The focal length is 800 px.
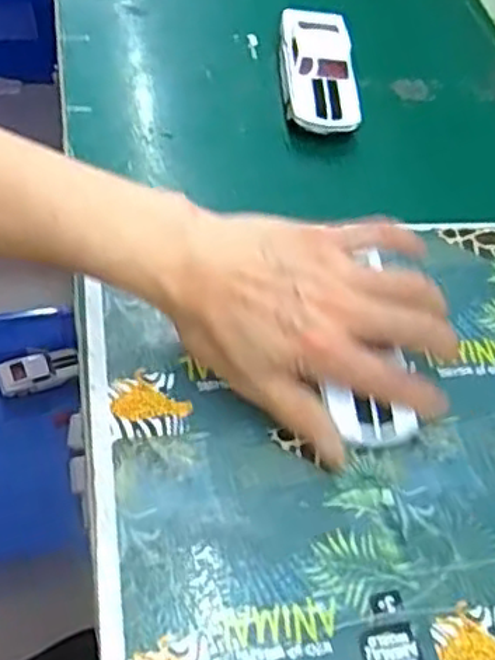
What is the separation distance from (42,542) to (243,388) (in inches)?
30.68

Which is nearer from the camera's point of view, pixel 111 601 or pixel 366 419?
pixel 111 601

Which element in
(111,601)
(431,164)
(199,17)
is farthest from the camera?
(199,17)

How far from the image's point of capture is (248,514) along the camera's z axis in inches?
16.38

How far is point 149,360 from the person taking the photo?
46.4 cm

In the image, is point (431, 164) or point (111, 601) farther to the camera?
point (431, 164)

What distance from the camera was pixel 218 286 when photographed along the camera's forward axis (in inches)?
15.75

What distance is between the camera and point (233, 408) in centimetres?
45.0

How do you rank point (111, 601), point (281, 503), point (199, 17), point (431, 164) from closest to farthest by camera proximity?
point (111, 601), point (281, 503), point (431, 164), point (199, 17)

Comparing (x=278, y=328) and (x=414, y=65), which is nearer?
(x=278, y=328)

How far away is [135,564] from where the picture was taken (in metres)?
0.39

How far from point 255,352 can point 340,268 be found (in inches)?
2.45

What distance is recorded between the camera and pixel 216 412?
445mm

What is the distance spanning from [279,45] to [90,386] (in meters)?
0.34

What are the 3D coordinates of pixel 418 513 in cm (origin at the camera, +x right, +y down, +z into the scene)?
(8.9, 9.5, 43.1)

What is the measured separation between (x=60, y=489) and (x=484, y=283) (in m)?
0.80

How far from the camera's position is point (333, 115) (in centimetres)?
57.2

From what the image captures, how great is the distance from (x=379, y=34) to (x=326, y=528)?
0.43 meters

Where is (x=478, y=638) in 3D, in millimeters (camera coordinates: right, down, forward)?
(110, 146, 401)

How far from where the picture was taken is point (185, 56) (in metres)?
0.63

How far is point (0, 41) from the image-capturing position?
1.76 meters

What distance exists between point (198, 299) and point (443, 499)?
17.0cm

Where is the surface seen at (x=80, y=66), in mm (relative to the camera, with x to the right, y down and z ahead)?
(-130, -206, 600)
